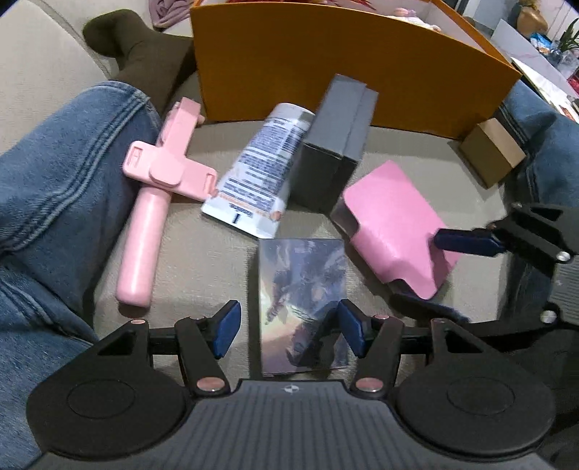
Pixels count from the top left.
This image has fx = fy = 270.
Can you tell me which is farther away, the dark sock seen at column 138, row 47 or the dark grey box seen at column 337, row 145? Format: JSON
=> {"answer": "dark sock"}
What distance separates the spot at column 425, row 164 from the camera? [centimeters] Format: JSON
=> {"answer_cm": 23.1}
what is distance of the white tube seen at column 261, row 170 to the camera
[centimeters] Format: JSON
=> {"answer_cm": 19.3}
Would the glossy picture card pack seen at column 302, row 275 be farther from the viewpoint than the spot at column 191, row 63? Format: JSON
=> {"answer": false}
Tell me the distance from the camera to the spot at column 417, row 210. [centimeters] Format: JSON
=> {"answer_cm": 19.3}
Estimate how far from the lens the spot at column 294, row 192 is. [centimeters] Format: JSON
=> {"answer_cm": 19.2}
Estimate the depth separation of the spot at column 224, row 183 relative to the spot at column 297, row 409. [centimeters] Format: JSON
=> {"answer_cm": 13.9}
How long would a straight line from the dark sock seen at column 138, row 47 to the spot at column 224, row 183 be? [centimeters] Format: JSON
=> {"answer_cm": 25.3}
